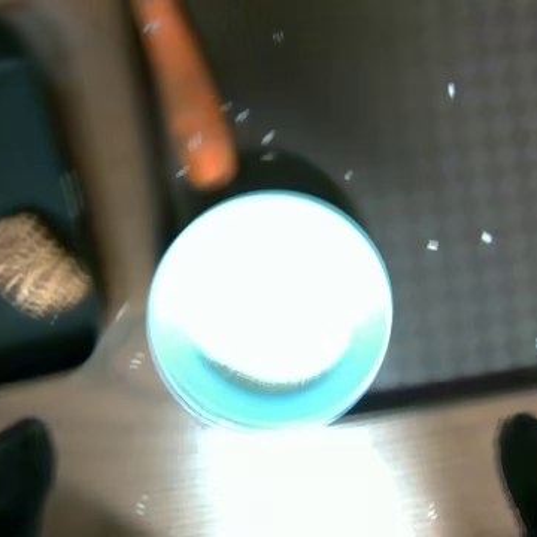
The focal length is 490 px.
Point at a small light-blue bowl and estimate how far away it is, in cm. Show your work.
Location: (224, 402)
Edge pixels: (148, 310), (391, 310)
Apparent size = 391 - 148 = 243 px
Real size ≈ 12.0 cm
Depth = focal length × real size / apparent size = 490 × 12.0 / 243 = 24.2 cm
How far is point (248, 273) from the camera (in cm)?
26.8
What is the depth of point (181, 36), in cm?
25.5
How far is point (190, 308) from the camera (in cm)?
26.1
